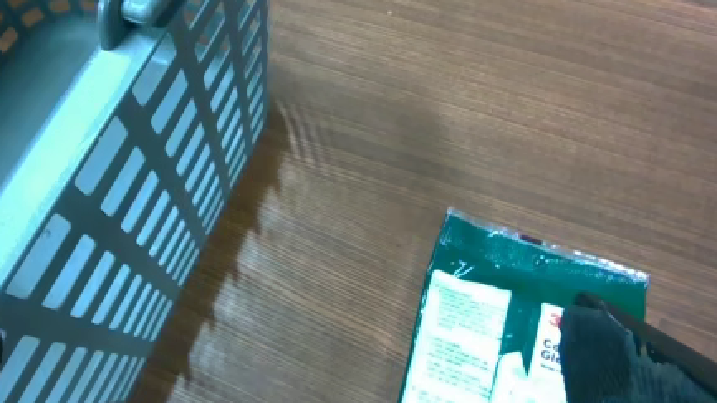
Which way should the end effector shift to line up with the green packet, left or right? right
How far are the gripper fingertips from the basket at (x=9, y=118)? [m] 0.407 m
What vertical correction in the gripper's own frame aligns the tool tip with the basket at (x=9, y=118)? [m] down 0.105 m
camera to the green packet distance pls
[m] 0.359 m
